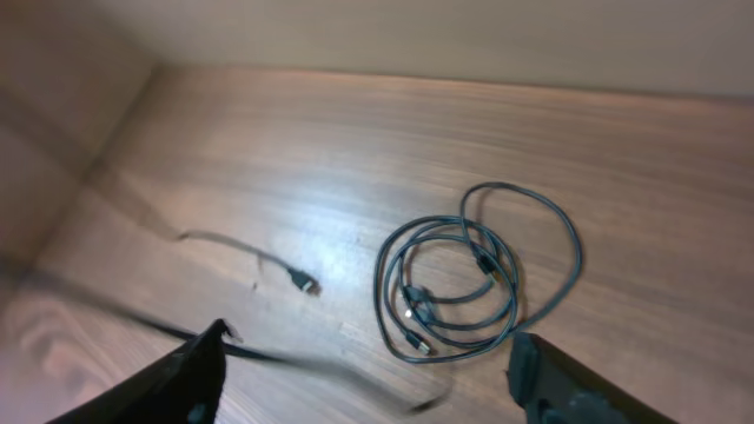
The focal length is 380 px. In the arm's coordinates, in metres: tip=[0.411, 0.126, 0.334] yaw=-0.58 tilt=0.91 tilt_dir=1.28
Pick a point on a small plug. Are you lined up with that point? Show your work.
Small plug: pixel (304, 282)
Spot straight below the gripper: (489, 378)
Error right in the image: about -0.230 m
Error up in the image: about 0.121 m
Image right, in the arm's axes = (cos(yaw), sin(yaw)) = (cos(-0.58), sin(-0.58)) = (0.836, -0.548)
Image up, in the arm's axes = (-sin(yaw), cos(yaw)) = (0.548, 0.836)
Move = error right * image right + error up * image up = -0.230 * (0.836, -0.548) + 0.121 * (0.548, 0.836) = (-0.126, 0.227) m
New position = tip + move = (0.411, 0.126) + (-0.126, 0.227) = (0.285, 0.353) m
Length of the move = sqrt((-0.126)^2 + 0.227^2) = 0.260 m
Lined up (within 0.02 m)? 0.260 >= 0.02, so no
